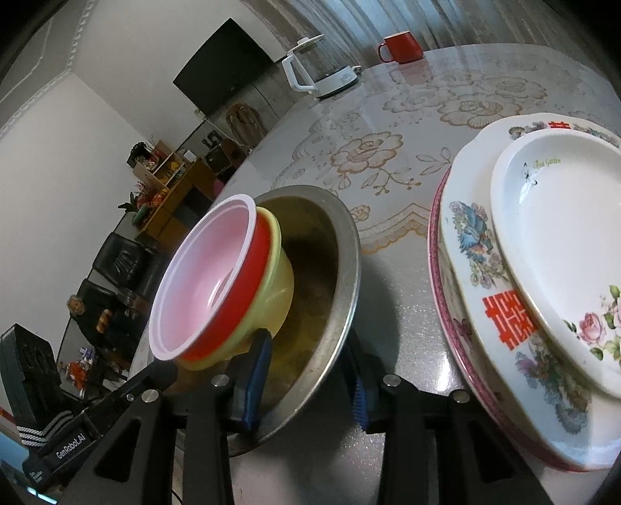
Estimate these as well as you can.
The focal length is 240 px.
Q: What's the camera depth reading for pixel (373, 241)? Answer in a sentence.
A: From the lens, pixel (373, 241) is about 0.160 meters away.
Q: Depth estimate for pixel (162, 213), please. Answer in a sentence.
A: Pixel (162, 213) appears at a camera distance of 2.239 meters.
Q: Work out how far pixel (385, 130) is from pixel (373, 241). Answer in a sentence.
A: A string stretched from pixel (385, 130) to pixel (373, 241) would measure 0.177 meters.
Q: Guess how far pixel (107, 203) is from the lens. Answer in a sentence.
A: Looking through the camera, pixel (107, 203) is about 2.108 meters away.
